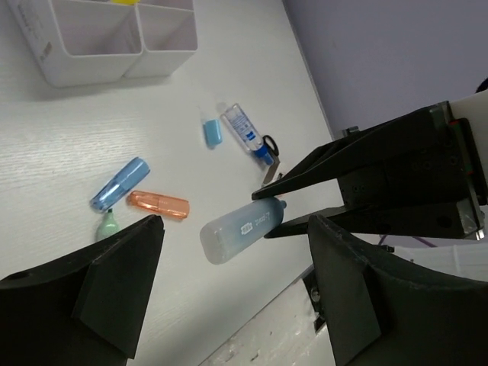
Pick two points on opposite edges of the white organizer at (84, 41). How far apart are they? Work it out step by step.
Actual span ~ 20.3 cm
Opposite edges: (29, 43), (197, 43)
Span in pixels = 197 - 29 = 168 px
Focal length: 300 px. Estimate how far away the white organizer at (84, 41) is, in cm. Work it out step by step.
Distance from the camera = focal length * actual span / span in pixels = 300 * 20.3 / 168 = 36.2 cm
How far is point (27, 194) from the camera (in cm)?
30.4
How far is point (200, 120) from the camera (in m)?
0.495
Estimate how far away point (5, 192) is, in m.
0.291
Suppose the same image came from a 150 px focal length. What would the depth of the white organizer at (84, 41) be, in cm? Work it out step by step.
Distance from the camera = focal length * actual span / span in pixels = 150 * 20.3 / 168 = 18.1 cm
